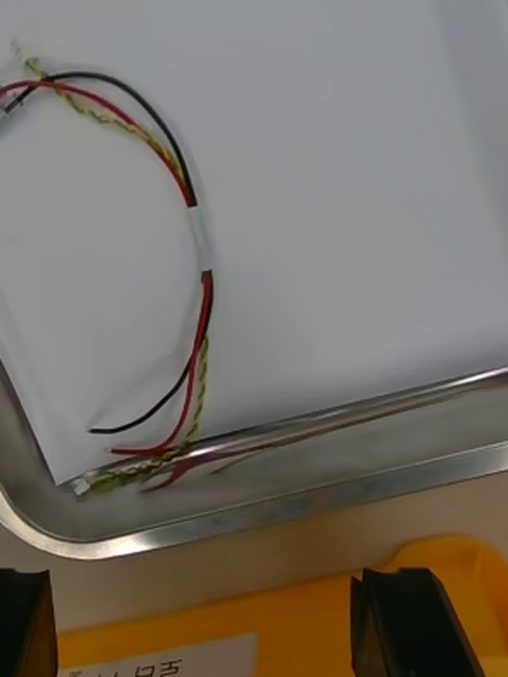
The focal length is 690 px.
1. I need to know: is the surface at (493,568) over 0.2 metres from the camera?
yes
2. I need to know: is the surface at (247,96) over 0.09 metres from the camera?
yes
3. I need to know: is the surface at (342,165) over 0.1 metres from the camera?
yes
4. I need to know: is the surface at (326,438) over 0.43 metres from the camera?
no
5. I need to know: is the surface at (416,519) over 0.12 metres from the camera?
yes
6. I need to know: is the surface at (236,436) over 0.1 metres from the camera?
yes
